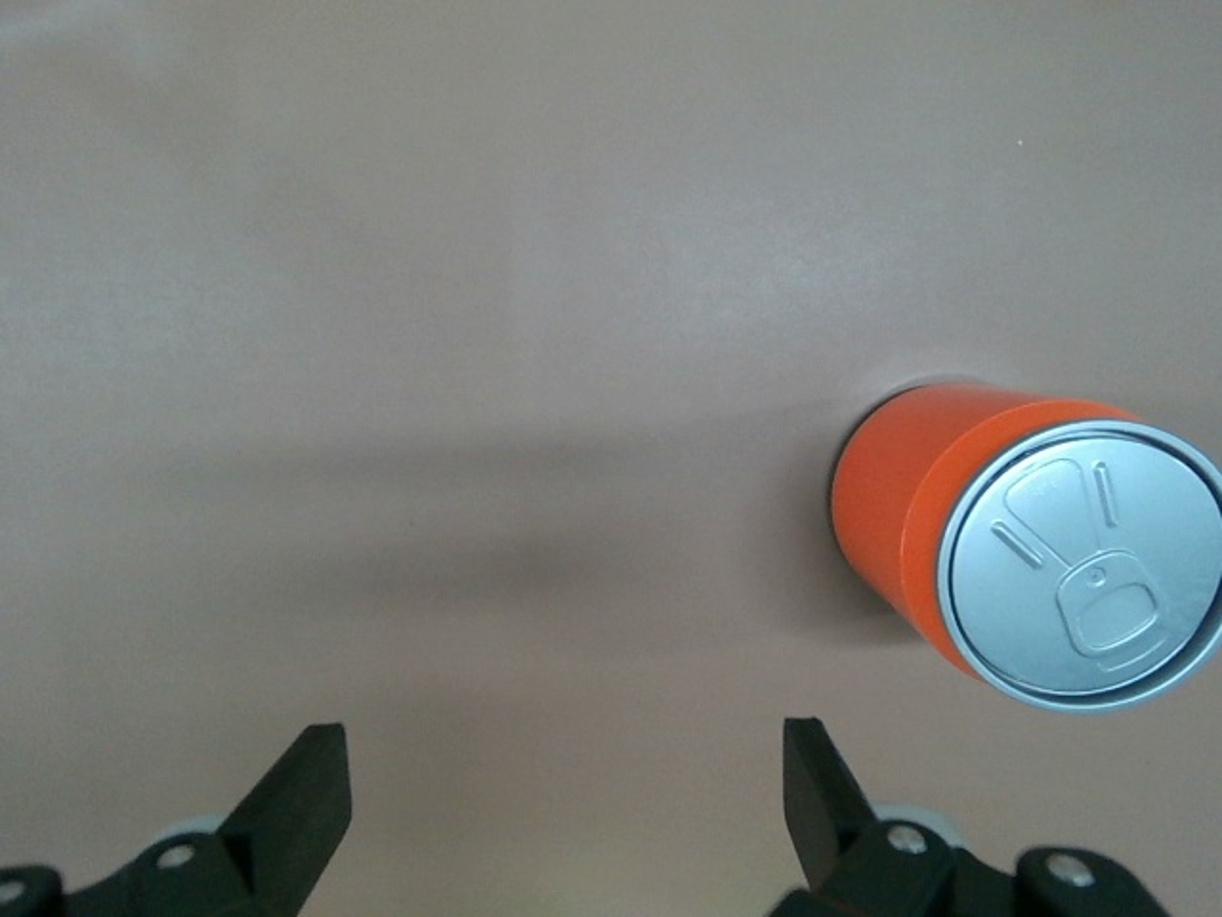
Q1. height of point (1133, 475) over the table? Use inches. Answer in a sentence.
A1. Its height is 8.0 in.

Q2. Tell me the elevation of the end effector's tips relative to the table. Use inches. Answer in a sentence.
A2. The drop is 17.7 in.

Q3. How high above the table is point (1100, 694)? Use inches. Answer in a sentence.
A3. Its height is 7.9 in.

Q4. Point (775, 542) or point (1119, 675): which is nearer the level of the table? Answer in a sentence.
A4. Point (775, 542) is lower.

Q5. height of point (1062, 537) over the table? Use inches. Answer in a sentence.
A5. Its height is 8.0 in.

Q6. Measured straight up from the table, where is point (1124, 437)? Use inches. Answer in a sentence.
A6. It's 8.0 in up.

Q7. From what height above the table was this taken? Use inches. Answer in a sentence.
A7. It's 23.6 in up.

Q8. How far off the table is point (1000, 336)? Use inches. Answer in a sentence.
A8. Its height is 0.0 in.

